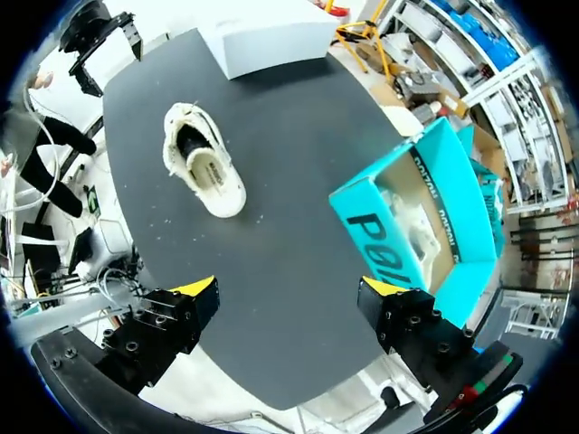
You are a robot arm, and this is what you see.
Give the depth of the shoe located at (204,163) relative to the camera.
[1] 30.2 cm
[2] 84.9 cm
[3] 18.0 cm
[4] 50.7 cm
Answer:
1
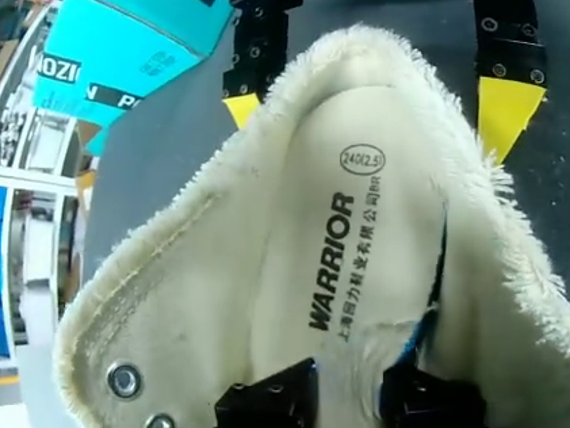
Give the depth of the printed cream insole located at (340,225) relative to the camera.
[1] 9.9 cm
[2] 5.1 cm
[3] 38.2 cm
[4] 19.5 cm
Answer:
1
